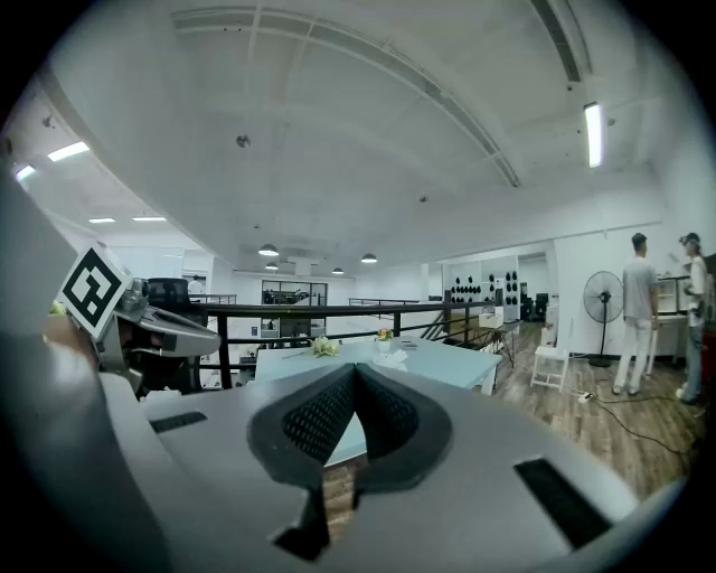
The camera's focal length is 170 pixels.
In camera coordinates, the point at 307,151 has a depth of 2.3 m.
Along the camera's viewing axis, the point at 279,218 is 4.2 m out.
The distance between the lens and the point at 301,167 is 2.6 m.
